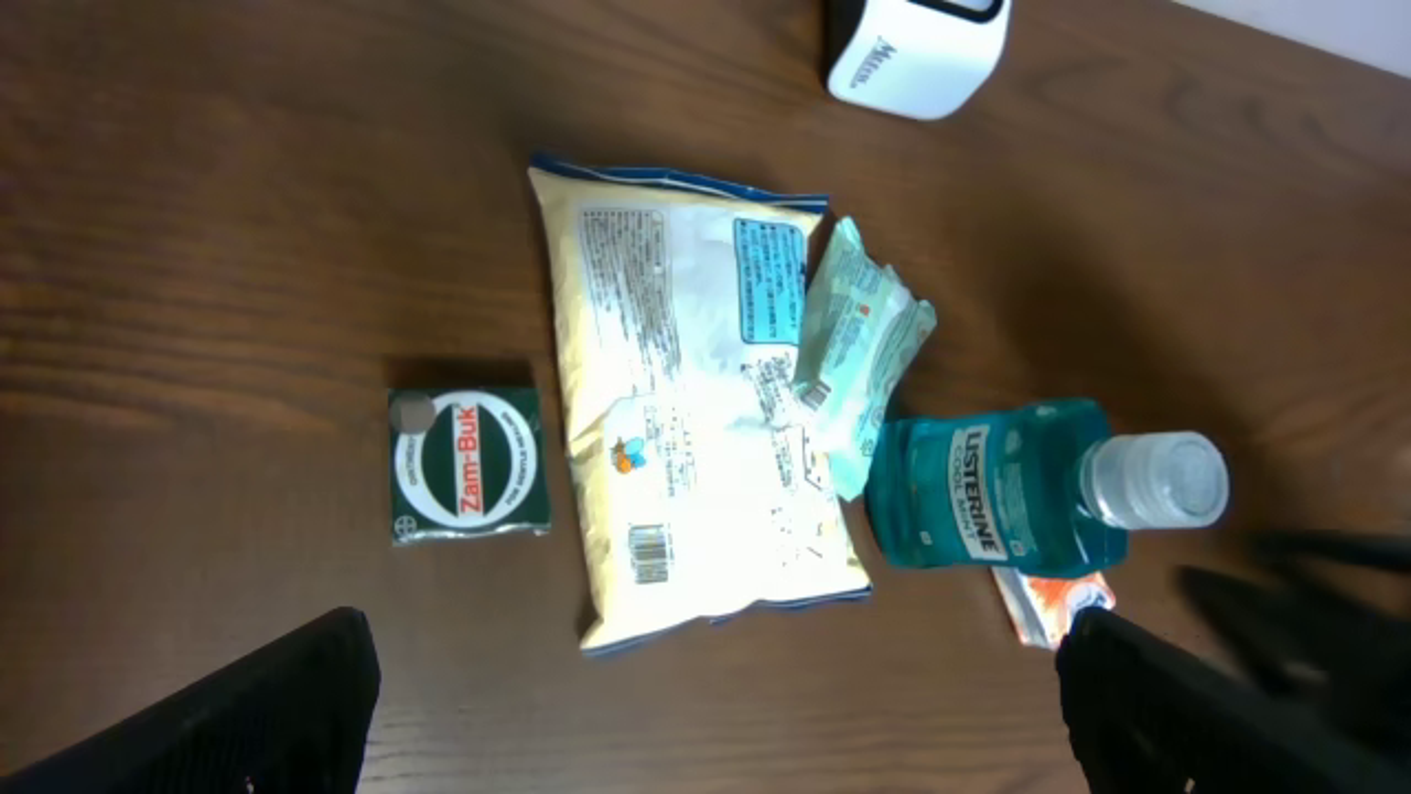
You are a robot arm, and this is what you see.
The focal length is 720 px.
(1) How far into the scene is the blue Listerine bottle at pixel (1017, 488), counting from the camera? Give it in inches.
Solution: about 11.4 in
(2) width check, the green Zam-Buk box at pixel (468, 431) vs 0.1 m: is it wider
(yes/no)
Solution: no
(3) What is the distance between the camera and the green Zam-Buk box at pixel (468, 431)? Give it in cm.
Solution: about 29.3 cm
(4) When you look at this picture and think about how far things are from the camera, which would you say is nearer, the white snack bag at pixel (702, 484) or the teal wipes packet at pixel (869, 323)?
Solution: the white snack bag
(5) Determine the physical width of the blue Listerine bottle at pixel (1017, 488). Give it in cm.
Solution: about 6.9 cm
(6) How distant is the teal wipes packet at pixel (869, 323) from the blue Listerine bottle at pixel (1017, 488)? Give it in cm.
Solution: about 11.2 cm
